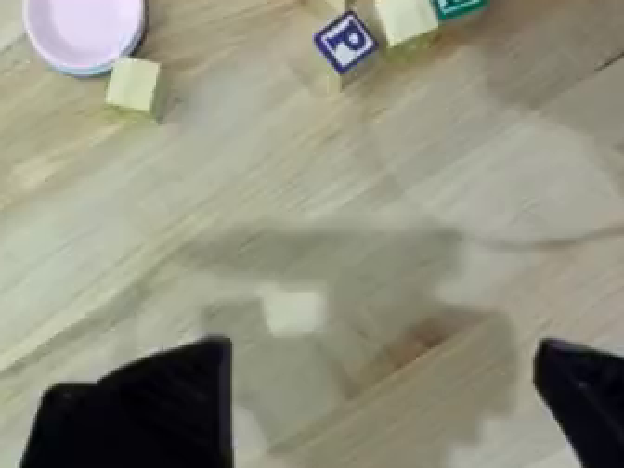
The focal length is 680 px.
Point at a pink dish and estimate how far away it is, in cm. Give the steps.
Position in the image: (82, 8)
Edge pixels: (25, 25), (142, 25)
Size in pixels = 142 - 25 = 117 px
Physical size ≈ 7.9 cm
Distance from the camera = focal length · physical size / size in pixels = 680 · 7.9 / 117 = 45.9 cm
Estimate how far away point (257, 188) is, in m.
0.44
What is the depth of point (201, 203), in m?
0.44
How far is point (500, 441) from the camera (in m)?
0.42
